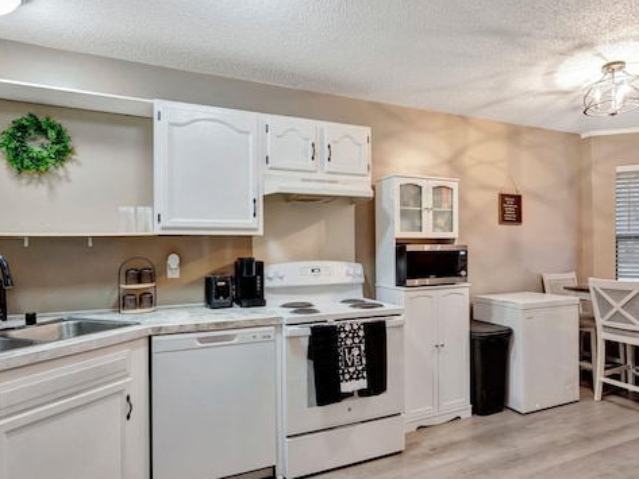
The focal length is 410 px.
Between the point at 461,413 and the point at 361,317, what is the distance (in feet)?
4.39

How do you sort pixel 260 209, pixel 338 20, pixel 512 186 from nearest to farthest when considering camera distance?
pixel 338 20, pixel 260 209, pixel 512 186

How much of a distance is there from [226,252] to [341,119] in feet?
4.53

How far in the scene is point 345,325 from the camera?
241cm

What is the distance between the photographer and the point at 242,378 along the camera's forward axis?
2.27m

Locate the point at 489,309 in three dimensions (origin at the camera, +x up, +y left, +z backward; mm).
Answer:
(-613, -1489, -3424)

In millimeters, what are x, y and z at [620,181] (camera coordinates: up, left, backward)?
(613, -3184, -4069)

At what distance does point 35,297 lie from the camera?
251 centimetres

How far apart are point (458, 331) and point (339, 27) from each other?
2.27 meters

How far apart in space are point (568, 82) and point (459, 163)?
3.45 feet

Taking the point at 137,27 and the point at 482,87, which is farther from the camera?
the point at 482,87

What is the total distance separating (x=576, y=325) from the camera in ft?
10.7

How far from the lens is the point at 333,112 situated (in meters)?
3.25

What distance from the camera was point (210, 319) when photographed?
7.48 feet

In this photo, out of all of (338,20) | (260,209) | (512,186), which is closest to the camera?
(338,20)

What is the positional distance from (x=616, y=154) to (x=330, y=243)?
3.29 meters

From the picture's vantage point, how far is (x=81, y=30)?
94.7 inches

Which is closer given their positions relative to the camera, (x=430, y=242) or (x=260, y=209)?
(x=260, y=209)

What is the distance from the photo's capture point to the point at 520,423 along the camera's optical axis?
2.92 metres

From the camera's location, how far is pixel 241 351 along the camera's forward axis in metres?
2.27

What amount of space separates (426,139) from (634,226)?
8.24 ft

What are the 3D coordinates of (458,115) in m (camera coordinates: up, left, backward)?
(1.14, -1.28, -3.68)

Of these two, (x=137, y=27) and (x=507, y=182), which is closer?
(x=137, y=27)
